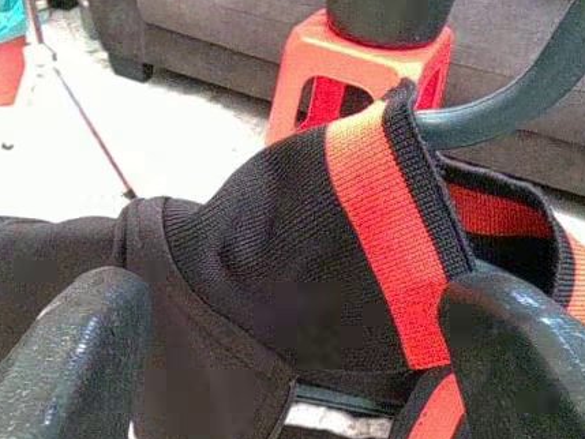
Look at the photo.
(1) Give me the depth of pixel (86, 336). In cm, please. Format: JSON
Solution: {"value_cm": 7.0}
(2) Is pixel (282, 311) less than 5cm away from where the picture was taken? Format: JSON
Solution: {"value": false}
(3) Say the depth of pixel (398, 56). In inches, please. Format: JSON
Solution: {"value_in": 39.3}
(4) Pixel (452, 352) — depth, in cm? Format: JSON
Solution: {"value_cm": 10.1}
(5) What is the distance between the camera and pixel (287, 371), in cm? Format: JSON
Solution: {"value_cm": 14.5}
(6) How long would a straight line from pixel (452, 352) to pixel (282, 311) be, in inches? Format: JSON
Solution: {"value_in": 1.8}
